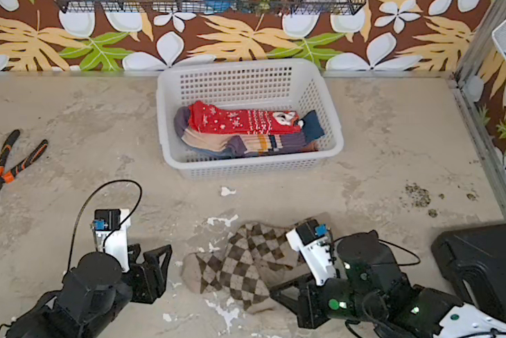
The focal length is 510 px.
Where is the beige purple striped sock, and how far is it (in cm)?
(306, 139), 104.9 cm
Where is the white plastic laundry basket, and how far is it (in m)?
(251, 113), 1.099 m
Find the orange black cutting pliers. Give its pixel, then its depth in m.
(1, 175), 1.034 m
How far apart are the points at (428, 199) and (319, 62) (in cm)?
41.5
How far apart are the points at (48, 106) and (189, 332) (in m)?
0.609
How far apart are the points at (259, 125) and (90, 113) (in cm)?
38.9
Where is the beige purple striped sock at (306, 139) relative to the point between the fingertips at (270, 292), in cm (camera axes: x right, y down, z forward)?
10.6, -24.2, 22.6
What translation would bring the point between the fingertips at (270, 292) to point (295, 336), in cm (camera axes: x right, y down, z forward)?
4.6, 8.4, 2.9
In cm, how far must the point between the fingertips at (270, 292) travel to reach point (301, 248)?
10.9
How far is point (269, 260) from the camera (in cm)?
91.6
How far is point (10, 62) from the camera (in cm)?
124.9
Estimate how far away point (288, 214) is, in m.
1.009
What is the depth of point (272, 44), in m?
1.205
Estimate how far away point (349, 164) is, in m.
1.067
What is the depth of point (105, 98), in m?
1.189
